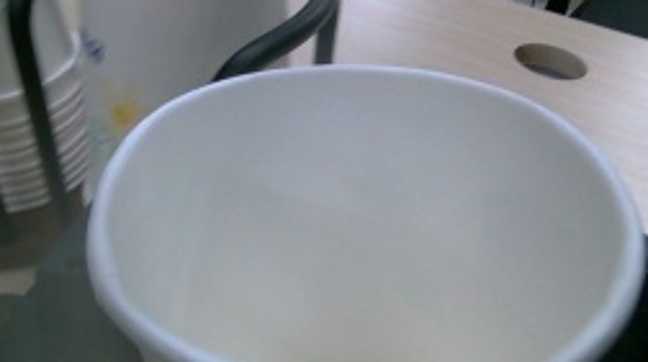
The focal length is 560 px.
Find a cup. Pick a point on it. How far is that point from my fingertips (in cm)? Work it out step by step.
Where the fingertips would meet: at (328, 214), depth ≈ 11.2 cm
Cup: at (366, 242), depth ≈ 9.7 cm
Ahead = object depth - fingertip depth = 9.7 - 11.2 = -1.5 cm
Right of the fingertips ≈ 0.6 cm
Down from the fingertips ≈ 0.4 cm
Straight-line distance = sqrt(ahead^2 + right^2 + down^2) = sqrt((-1.5)^2 + 0.6^2 + 0.4^2) = 1.7 cm
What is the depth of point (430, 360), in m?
0.099
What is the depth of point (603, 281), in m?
0.064
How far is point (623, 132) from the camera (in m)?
0.329
